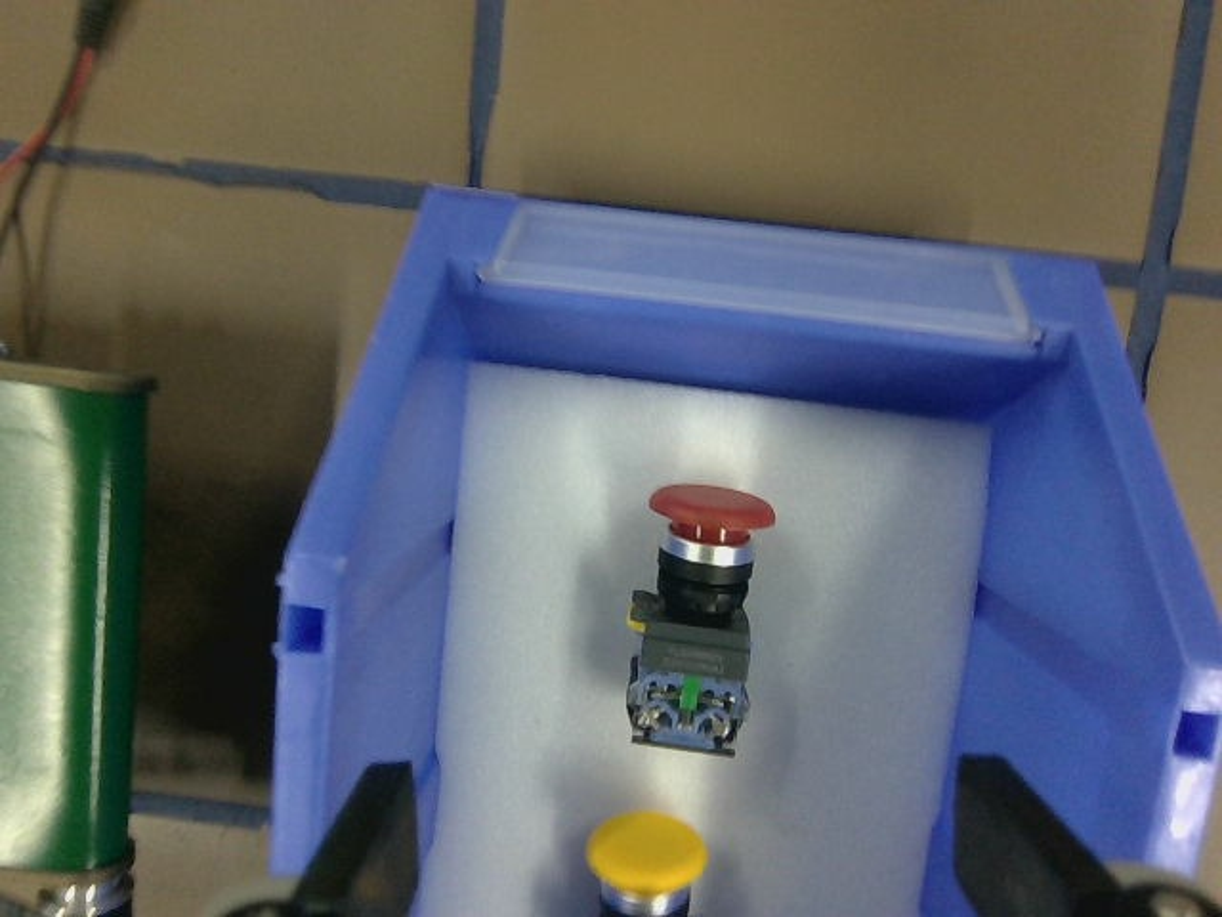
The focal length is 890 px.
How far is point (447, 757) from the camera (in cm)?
30.3
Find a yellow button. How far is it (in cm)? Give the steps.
Pixel: (646, 854)
Edge pixels: (587, 853), (707, 853)
Span in the image = 707 - 587 = 120 px
True span ≈ 3.8 cm
Distance = focal length * true span / span in the image = 890 * 3.8 / 120 = 28.2 cm
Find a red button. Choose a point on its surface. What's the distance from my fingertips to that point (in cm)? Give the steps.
Where the fingertips would meet: pixel (680, 778), depth ≈ 16.0 cm
Red button: pixel (707, 514), depth ≈ 26.0 cm
Ahead = object depth - fingertip depth = 26.0 - 16.0 = 10.0 cm
Right of the fingertips ≈ 1.5 cm
Down from the fingertips ≈ -4.1 cm
Total distance = sqrt(ahead^2 + right^2 + down^2) = sqrt(10.0^2 + 1.5^2 + (-4.1)^2) = 10.9 cm
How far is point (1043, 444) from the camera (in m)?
0.26
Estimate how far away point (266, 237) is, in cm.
31.9
